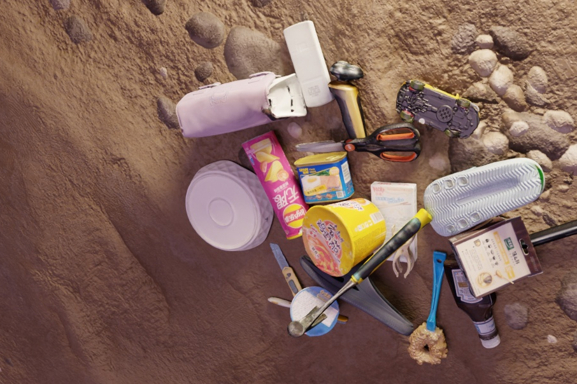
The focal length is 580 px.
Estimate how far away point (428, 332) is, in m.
1.141
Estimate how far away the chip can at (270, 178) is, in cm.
115.9
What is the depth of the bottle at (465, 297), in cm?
111.3
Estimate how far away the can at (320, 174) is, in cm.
112.7
